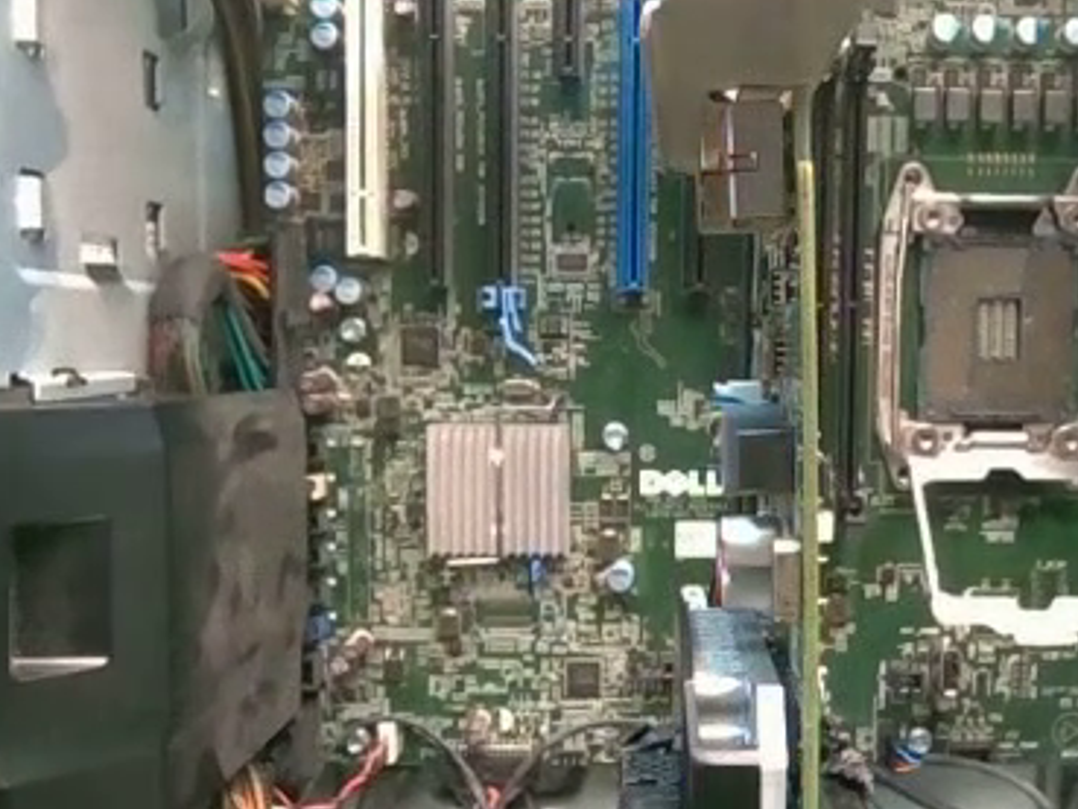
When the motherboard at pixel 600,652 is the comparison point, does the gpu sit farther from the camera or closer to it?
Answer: Closer
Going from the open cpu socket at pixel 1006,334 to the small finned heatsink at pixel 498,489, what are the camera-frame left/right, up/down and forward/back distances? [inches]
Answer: Left 6.3 inches, down 1.9 inches, back 0.2 inches
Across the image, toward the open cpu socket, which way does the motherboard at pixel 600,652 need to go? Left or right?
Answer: Right
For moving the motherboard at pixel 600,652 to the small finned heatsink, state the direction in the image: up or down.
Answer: Up
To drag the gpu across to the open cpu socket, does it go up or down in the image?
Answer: Up
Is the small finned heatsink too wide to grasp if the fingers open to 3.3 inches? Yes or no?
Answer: No
